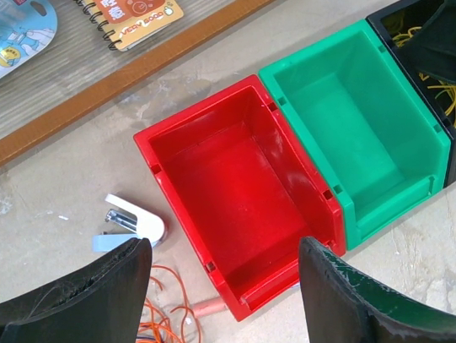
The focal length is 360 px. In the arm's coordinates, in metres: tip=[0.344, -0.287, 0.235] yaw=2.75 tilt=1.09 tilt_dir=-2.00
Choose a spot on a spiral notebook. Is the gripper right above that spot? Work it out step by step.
Spiral notebook: pixel (131, 7)
Where the gripper would land: (216, 262)
Offset right in the image ≈ -0.094 m
Offset up in the image ≈ 0.259 m
Image right, in the arm's axes = (cos(yaw), sin(yaw)) = (cos(2.75), sin(2.75)) = (-0.924, 0.382)
Image up, in the arm's axes = (-sin(yaw), cos(yaw)) = (-0.382, -0.924)
Move = offset right * image right + offset up * image up = -0.094 * (-0.924, 0.382) + 0.259 * (-0.382, -0.924) = (-0.012, -0.275) m
Target = tip + move = (0.344, -0.287) + (-0.012, -0.275) = (0.332, -0.562) m
Distance to move = sqrt((-0.012)^2 + (-0.275)^2) = 0.275 m
Lined up (within 0.02 m)? 0.275 >= 0.02, so no
